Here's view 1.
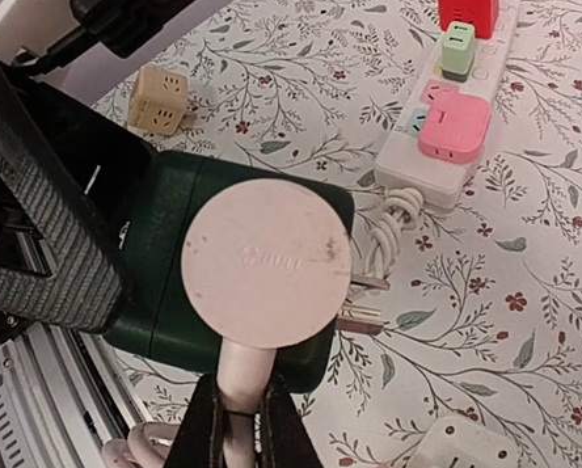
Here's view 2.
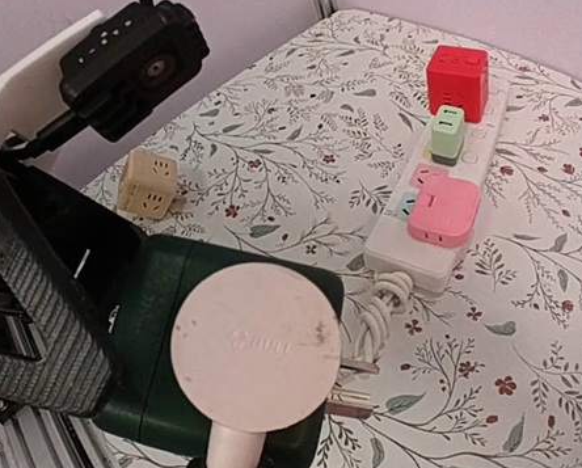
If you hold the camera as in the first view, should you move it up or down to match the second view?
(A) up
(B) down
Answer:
(A)
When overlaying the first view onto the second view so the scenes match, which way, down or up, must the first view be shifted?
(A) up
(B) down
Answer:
(B)
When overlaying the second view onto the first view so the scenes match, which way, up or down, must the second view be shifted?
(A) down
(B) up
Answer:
(B)
